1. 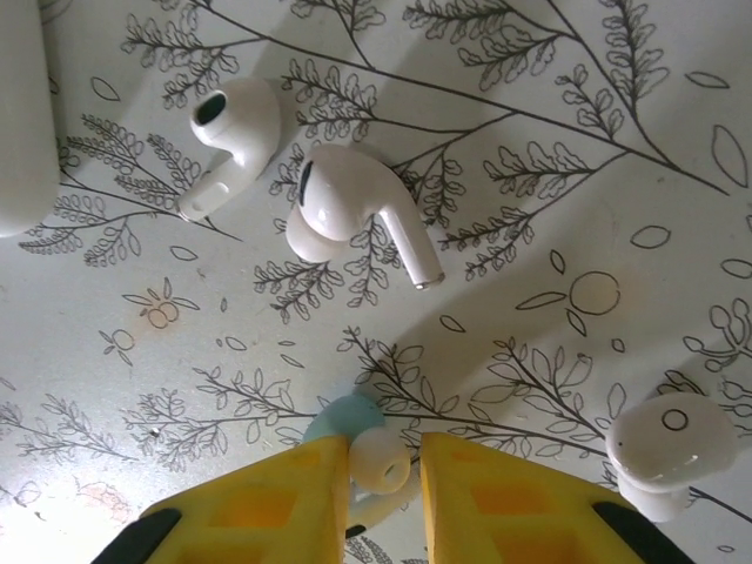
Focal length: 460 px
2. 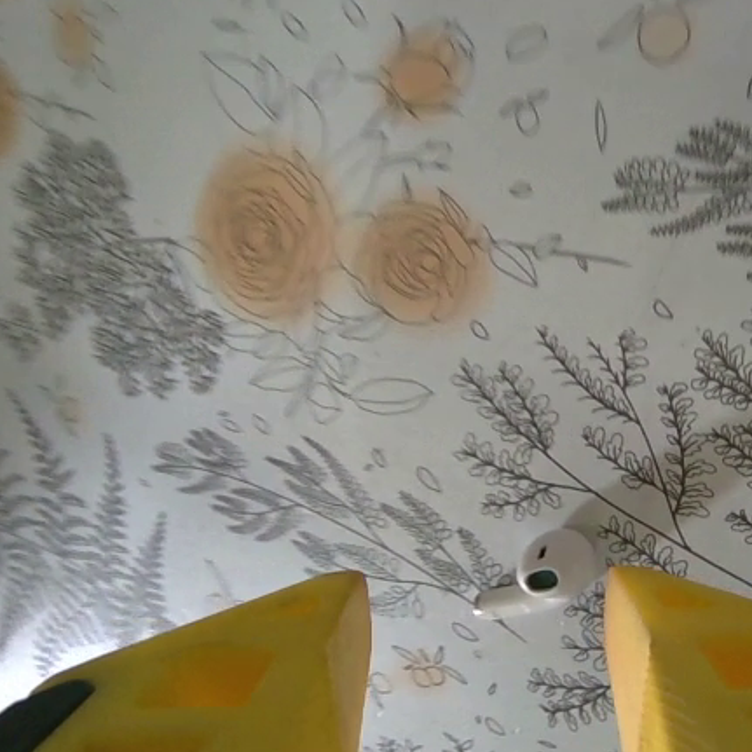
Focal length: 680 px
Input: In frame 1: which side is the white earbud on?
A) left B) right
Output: A
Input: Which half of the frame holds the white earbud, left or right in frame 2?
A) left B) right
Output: B
